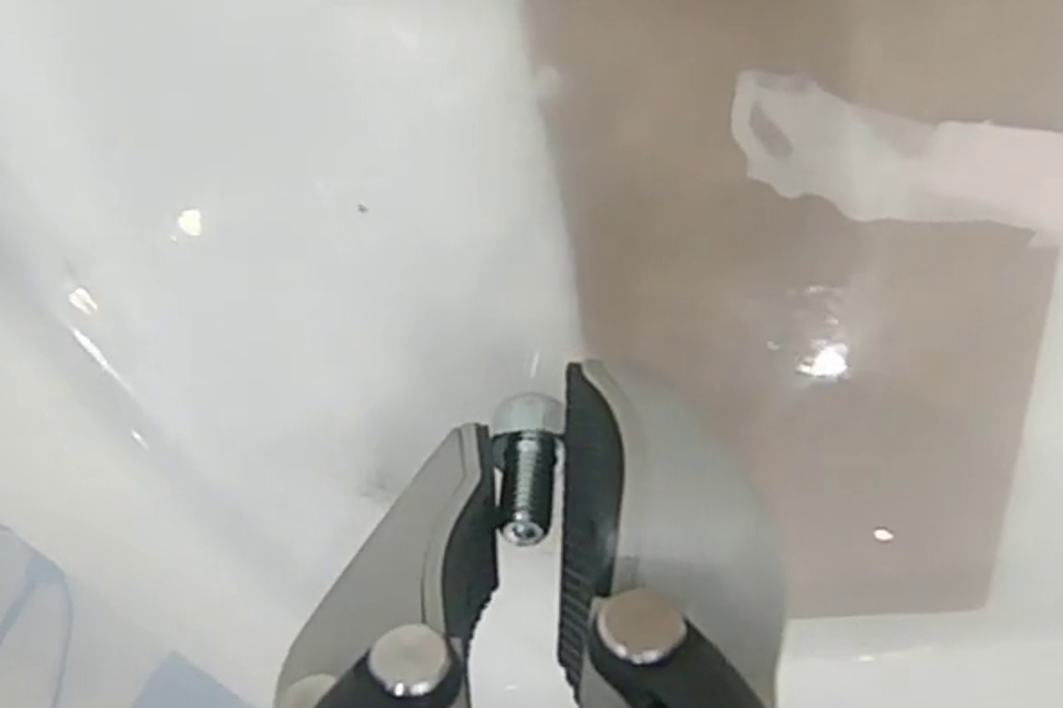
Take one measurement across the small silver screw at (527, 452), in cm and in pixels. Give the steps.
Physical size ~ 2.3 cm
Opposite edges: (527, 394), (527, 545)
Size in the image = 545 - 394 = 151 px
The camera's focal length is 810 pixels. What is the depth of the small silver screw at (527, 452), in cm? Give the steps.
Depth = focal length * physical size / size in the image = 810 * 2.3 / 151 = 12.3 cm
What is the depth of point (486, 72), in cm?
9.1
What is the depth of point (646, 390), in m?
0.117
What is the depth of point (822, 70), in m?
0.090
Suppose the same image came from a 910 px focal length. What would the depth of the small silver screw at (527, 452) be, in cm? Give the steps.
Depth = focal length * physical size / size in the image = 910 * 2.3 / 151 = 13.9 cm
